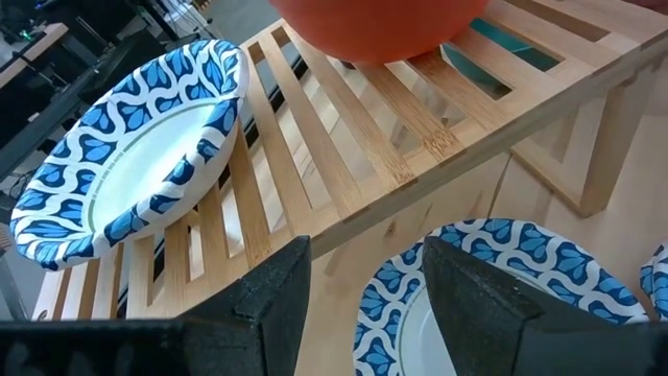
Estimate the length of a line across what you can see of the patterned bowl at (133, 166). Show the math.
True span ~ 16.9 cm
Edge pixels: (43, 266), (238, 49)
Span in the image = sqrt((238 - 43)**2 + (266 - 49)**2) = 292 px
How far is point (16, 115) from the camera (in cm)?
208.3
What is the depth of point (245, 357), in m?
0.052
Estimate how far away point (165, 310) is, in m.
0.179
